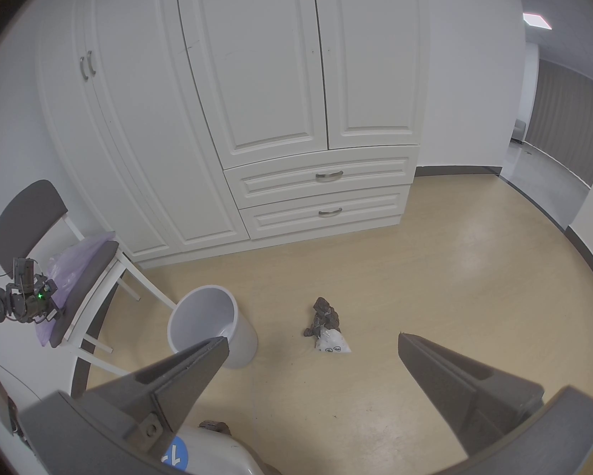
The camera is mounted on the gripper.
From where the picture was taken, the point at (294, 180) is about 28.1in away.
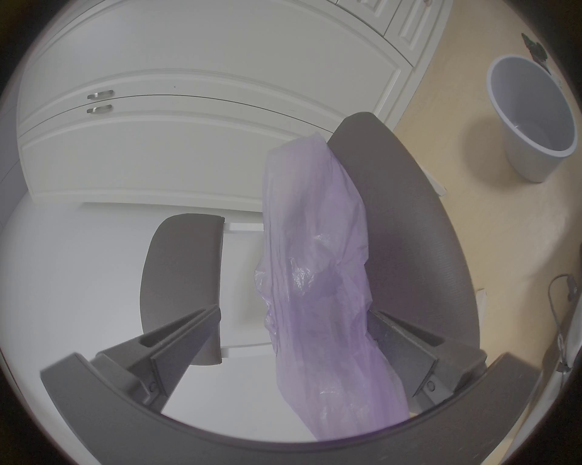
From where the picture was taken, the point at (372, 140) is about 6.2in away.
